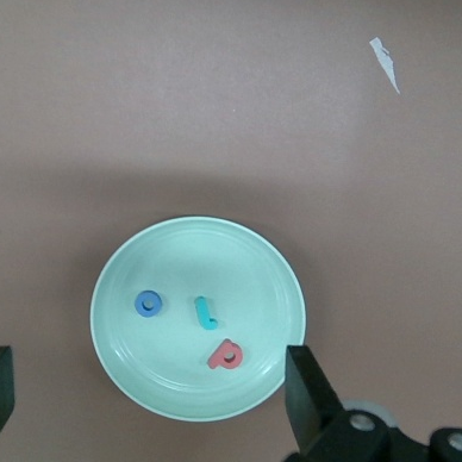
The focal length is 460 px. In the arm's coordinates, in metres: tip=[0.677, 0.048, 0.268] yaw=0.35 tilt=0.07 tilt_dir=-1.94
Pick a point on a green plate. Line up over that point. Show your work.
Green plate: pixel (214, 260)
Where the gripper would land: (183, 205)
Gap right in the picture ≈ 0.029 m
Gap up in the picture ≈ -0.051 m
Picture right, in the arm's axes = (cos(yaw), sin(yaw)) = (cos(0.35), sin(0.35)) = (0.939, 0.343)
Picture up, in the arm's axes = (-sin(yaw), cos(yaw)) = (-0.343, 0.939)
Move = gap right × picture right + gap up × picture up = 0.029 × (0.939, 0.343) + (-0.051) × (-0.343, 0.939) = (0.045, -0.038) m
Goal = tip + move = (0.677, 0.048) + (0.045, -0.038) = (0.722, 0.010) m
Distance to move = √(0.045² + (-0.038)²) = 0.059 m
Lined up before moving (within 0.02 m)? 0.059 ≥ 0.02, so no
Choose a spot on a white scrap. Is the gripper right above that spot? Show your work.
White scrap: pixel (384, 56)
Where the gripper would land: (183, 205)
Gap right in the picture ≈ 0.184 m
Gap up in the picture ≈ 0.135 m
Picture right, in the arm's axes = (cos(yaw), sin(yaw)) = (cos(0.35), sin(0.35)) = (0.939, 0.343)
Picture up, in the arm's axes = (-sin(yaw), cos(yaw)) = (-0.343, 0.939)
Move = gap right × picture right + gap up × picture up = 0.184 × (0.939, 0.343) + 0.135 × (-0.343, 0.939) = (0.126, 0.190) m
Goal = tip + move = (0.677, 0.048) + (0.126, 0.190) = (0.803, 0.238) m
Distance to move = √(0.126² + 0.190²) = 0.228 m
Lined up (within 0.02 m)? 0.228 ≥ 0.02, so no
